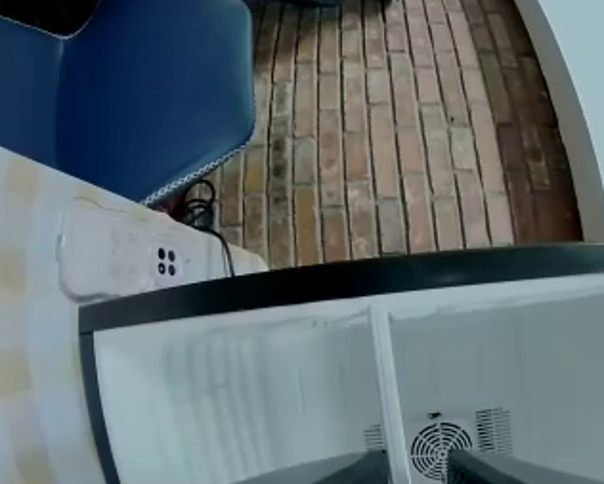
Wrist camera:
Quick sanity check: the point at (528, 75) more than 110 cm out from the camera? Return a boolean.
false
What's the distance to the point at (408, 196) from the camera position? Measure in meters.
0.611 m
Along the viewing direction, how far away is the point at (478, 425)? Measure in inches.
10.9 in
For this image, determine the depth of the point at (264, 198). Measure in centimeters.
72.1 cm
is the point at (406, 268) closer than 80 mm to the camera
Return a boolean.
false
